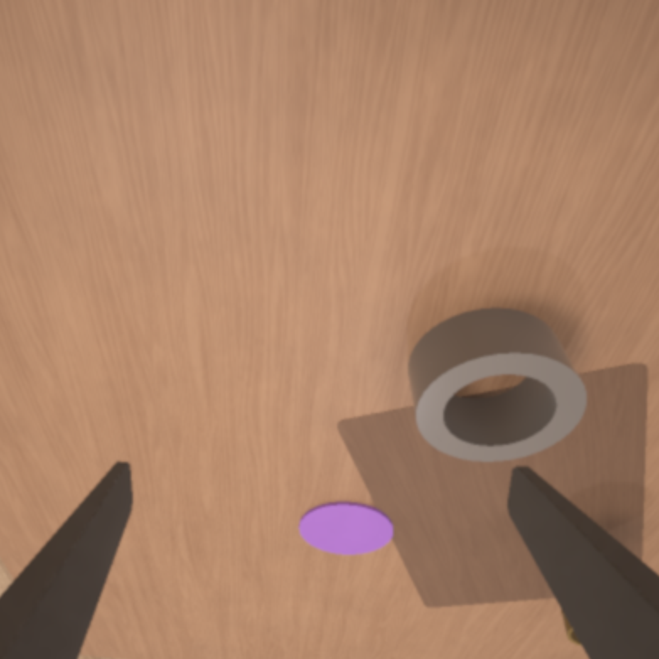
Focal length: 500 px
To face the surface at [273, 498] head-on, the hand should translate 2 cm left and 26 cm down.
The distance from the camera to the roll of tape near [503, 413] comes out to 40 cm.
The horizontal offset in the image from the tool tip to the roll of tape near [503, 413] is 17 cm right.
Moving straight along its axis, the tool tip reaches the level of the surface at [273, 498] after 34 cm.
Horizontally, the surface at [36, 326] is offset from the gripper to the left.
The distance from the camera to the surface at [36, 326] comes out to 41 cm.
